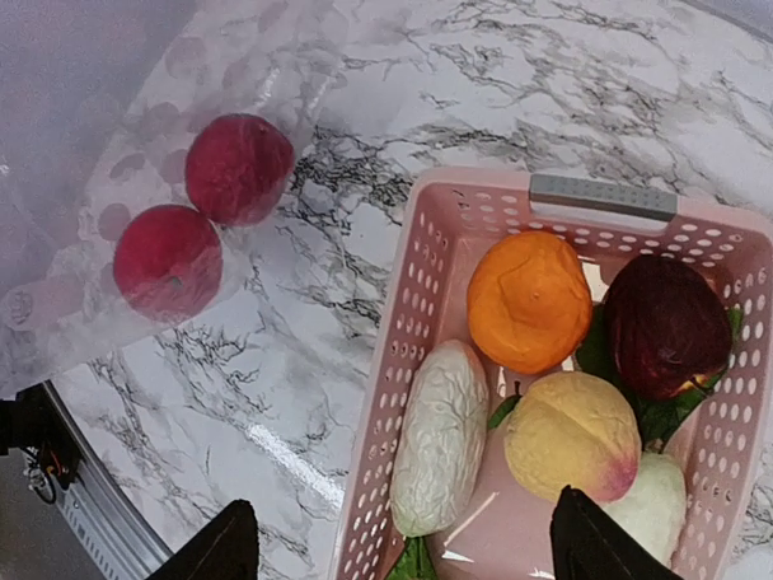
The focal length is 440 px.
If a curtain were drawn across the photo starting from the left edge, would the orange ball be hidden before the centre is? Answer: no
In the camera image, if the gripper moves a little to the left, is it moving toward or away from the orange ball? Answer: away from
